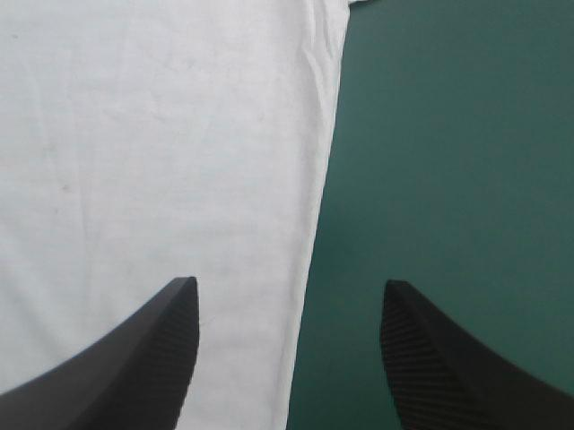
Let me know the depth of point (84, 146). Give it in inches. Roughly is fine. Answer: 11 inches
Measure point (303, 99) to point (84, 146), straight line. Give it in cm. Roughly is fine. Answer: 13 centimeters
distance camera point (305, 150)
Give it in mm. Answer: 268 millimeters
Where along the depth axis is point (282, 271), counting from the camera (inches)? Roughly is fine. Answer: 11 inches
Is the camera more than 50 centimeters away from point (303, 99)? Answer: No
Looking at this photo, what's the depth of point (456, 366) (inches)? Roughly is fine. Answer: 3 inches
